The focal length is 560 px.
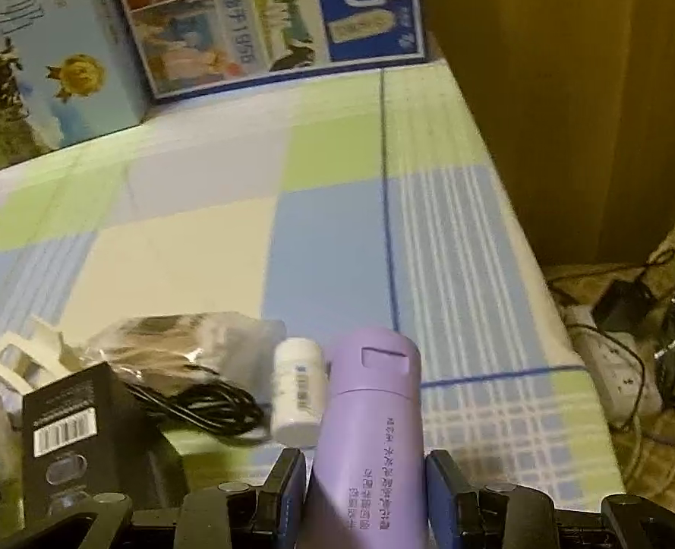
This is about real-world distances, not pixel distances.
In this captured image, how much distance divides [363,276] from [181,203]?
0.557 ft

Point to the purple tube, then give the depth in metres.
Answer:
(366,462), 0.123 metres

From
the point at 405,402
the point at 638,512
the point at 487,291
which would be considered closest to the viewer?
the point at 638,512

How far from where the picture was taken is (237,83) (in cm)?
54.4

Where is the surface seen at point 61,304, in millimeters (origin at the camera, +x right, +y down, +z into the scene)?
(-195, 18, 368)

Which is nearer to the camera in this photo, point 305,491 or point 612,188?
point 305,491

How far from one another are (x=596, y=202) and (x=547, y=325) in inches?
23.09

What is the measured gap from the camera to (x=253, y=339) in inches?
11.65

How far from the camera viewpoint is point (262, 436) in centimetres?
27.1

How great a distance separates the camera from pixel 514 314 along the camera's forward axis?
0.969ft

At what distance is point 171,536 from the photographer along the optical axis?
82 millimetres

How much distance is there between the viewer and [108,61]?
0.483m

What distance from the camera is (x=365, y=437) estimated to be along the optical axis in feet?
0.422

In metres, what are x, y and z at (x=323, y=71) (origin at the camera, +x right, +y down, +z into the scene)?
(-0.015, -0.199, 0.533)

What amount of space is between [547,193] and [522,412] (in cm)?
58.9

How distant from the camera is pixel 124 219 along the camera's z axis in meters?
0.423

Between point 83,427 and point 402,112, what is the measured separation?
361 mm

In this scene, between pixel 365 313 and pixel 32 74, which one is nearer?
pixel 365 313
